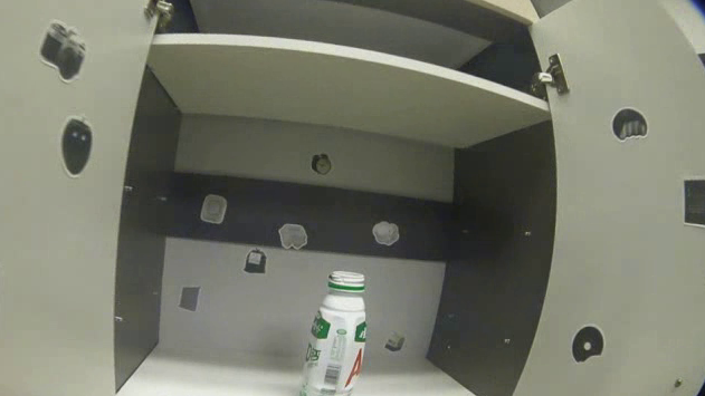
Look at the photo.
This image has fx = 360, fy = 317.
[INFO] distance from camera to the cabinet at <356, 87>: 43.5 centimetres.
[INFO] distance from camera to the spot at pixel <486, 64>: 56.0 centimetres.
[INFO] distance from camera to the spot at pixel <58, 128>: 15.6 centimetres.
[INFO] distance from camera to the bottle at <334, 346>: 34.0 centimetres.
